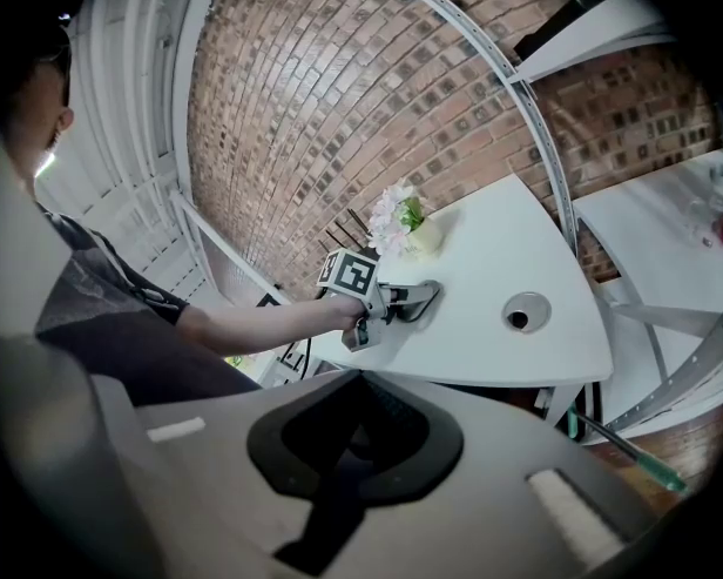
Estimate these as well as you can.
Operator: Estimate the distance between the camera and the point at <346, 195>.
A) 0.752 meters
B) 2.252 meters
C) 1.302 meters
Robot: A
Operator: Which is further into the scene, the point at <358, 283> or the point at <376, 142>?
A) the point at <376, 142>
B) the point at <358, 283>
Robot: A
Operator: What's the depth to the point at <359, 332>?
A) 0.068 meters
B) 0.295 meters
C) 0.615 meters
D) 0.142 meters
Robot: B
Operator: So how far away from us is the point at <432, 340> in this picture?
A) 0.275 meters
B) 0.444 meters
C) 0.719 meters
Robot: A
Operator: Tell me the distance from the camera to the point at <453, 263>.
A) 0.359 meters
B) 0.195 meters
Robot: A
